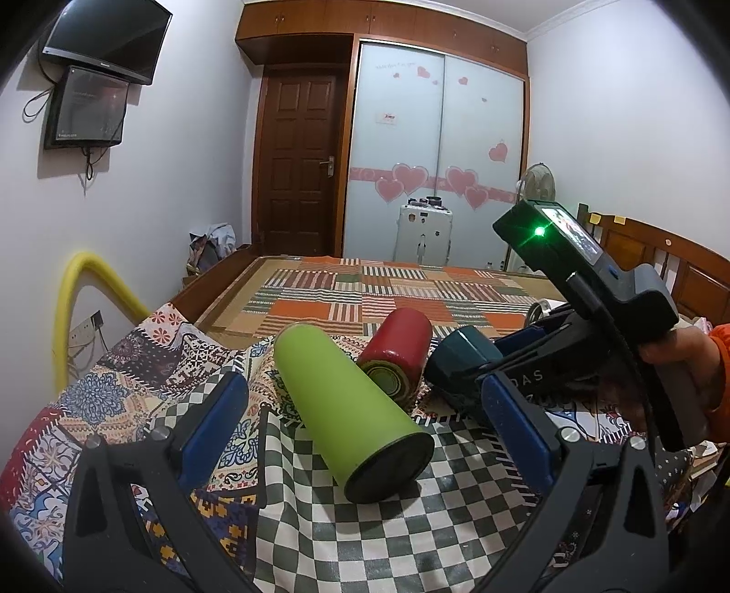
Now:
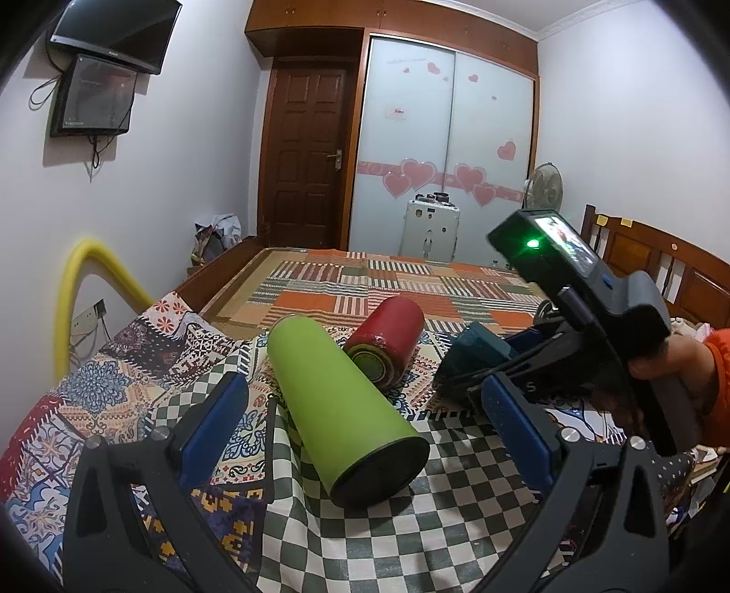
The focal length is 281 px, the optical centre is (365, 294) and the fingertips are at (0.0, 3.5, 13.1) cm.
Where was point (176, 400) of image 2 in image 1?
[173, 410]
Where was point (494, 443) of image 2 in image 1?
[484, 447]
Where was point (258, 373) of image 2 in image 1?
[251, 383]
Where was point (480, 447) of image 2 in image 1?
[470, 451]
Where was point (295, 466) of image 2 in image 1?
[287, 472]
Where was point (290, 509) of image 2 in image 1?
[281, 514]
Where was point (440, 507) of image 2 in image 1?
[429, 511]
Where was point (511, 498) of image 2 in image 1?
[500, 501]
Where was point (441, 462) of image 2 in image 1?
[430, 466]
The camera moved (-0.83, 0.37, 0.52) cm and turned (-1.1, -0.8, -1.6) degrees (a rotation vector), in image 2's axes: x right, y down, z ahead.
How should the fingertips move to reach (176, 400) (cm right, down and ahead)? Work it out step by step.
Same point in image 1: (173, 410)
Lens distortion: too large to triangulate
Estimated depth ≈ 22.3 cm
Right of the camera ≈ -19.2 cm
Down from the camera ≈ 10.8 cm
Offset = (right, down, depth) − fingertips = (-19.2, 10.8, 22.3) − (0.0, 3.5, 13.1) = (-19.2, 7.3, 9.2) cm
Would the fingertips close on that exact spot? no
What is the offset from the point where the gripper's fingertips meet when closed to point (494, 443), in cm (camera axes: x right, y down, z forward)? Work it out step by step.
Same point in image 1: (484, 447)
Lens distortion: too large to triangulate
Estimated depth ≈ 19.2 cm
Right of the camera ≈ 10.8 cm
Down from the camera ≈ 12.4 cm
Offset = (right, down, depth) − fingertips = (10.8, 12.4, 19.2) − (0.0, 3.5, 13.1) = (10.8, 8.9, 6.1) cm
Would the fingertips close on that exact spot? no
